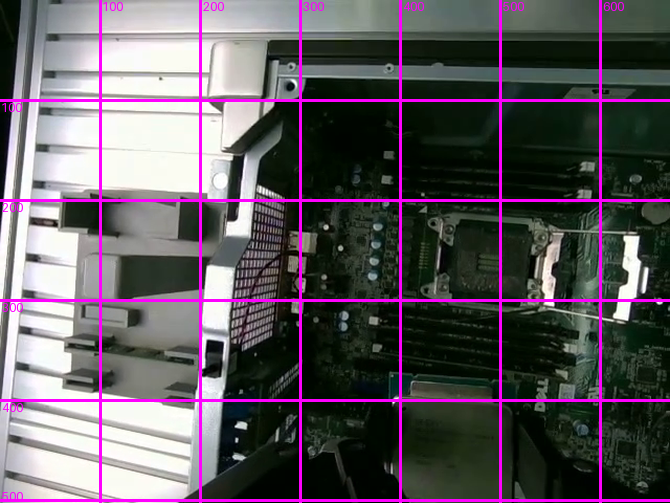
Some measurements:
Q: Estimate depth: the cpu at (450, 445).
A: Depth: 13.2 cm.
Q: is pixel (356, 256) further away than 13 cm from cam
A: Yes.
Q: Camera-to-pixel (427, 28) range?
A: 29.9 cm, roughly.
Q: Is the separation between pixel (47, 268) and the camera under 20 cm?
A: No.
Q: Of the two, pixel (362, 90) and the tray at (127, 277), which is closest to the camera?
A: Pixel (362, 90) is closest.
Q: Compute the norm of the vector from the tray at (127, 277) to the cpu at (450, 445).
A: It's about 19.3 cm.
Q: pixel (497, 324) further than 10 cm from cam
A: Yes.
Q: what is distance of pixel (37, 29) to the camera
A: 37.4 cm or so.
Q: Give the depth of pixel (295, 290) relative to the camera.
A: Around 30.2 cm.
